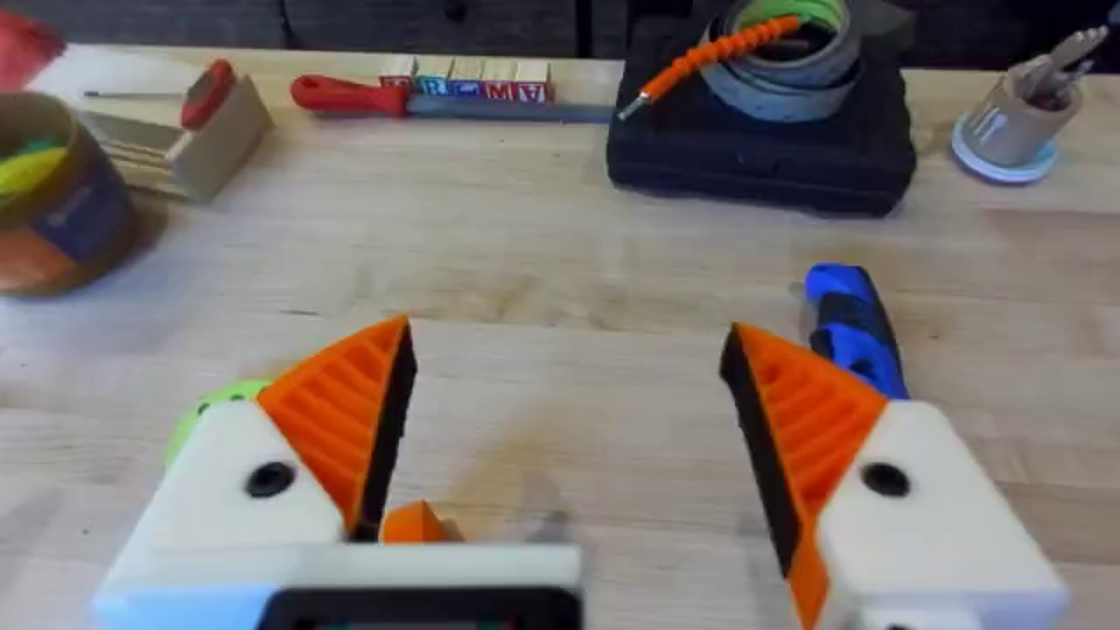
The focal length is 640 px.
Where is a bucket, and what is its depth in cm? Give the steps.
Location: (67, 219)
Endpoints: (68, 107), (68, 289)
Size in the image = 289 - 107 = 182 px
True size ~ 13.4 cm
Distance from the camera = focal length * true size / size in the image = 640 * 13.4 / 182 = 47.1 cm
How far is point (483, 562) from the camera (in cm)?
10.0
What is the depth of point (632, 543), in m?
0.382
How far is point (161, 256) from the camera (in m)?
0.514
